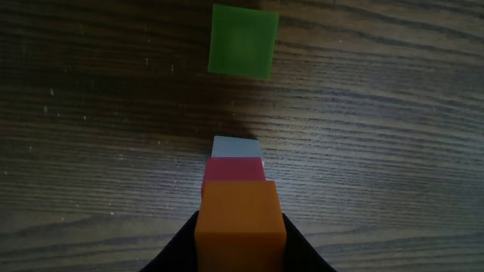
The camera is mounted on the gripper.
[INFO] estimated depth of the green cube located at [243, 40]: 9.8 cm.
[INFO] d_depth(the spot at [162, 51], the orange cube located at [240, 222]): 4.7 cm.
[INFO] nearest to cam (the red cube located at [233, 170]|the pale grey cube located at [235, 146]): The red cube.
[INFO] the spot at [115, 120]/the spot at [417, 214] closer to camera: The spot at [115, 120].
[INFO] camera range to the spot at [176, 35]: 12.0 cm.
